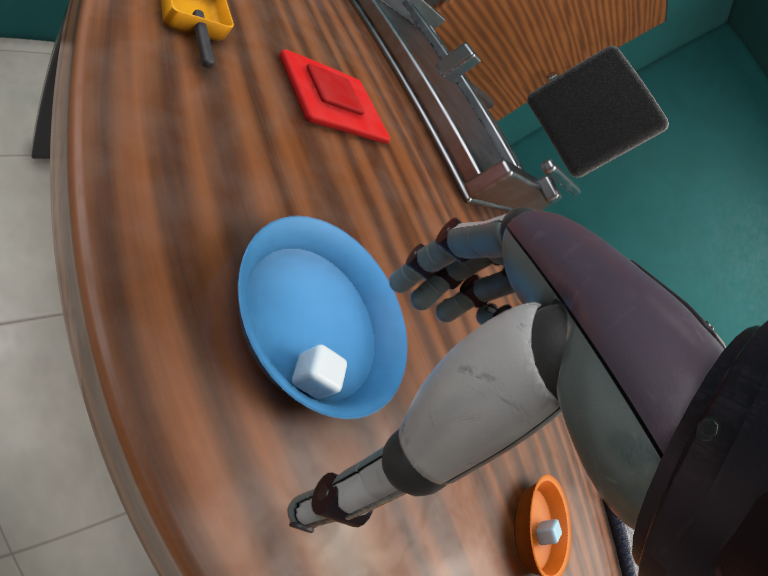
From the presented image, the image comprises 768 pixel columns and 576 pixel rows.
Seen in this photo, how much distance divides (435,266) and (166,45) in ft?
0.965

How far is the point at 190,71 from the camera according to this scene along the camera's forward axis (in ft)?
0.871

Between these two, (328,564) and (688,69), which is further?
(688,69)

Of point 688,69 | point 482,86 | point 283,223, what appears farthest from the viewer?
point 688,69

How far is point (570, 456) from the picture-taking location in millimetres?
530

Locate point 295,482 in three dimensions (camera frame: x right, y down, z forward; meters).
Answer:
(-0.051, 0.112, 0.202)

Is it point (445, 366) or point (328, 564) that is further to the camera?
point (328, 564)

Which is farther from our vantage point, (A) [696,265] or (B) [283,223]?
(A) [696,265]

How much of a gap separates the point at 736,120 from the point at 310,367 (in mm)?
4000

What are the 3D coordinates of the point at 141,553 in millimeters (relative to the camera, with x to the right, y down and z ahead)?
(-520, 569, 590)

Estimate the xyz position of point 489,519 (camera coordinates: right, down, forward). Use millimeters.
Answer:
(100, 220, 318)

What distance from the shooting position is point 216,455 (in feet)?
0.577

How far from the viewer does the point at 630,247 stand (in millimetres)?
3000

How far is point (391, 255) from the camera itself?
1.229 feet

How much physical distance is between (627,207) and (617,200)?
112 millimetres

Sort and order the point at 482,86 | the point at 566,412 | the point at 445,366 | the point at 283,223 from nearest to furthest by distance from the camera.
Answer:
the point at 566,412, the point at 445,366, the point at 283,223, the point at 482,86

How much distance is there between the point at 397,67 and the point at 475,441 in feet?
2.270

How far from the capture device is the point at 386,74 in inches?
23.76

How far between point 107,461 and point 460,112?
87.0 cm

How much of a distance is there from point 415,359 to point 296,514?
0.212m

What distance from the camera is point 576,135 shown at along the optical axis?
1.522 metres

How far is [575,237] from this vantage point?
0.092 m

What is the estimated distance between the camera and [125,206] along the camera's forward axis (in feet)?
0.619
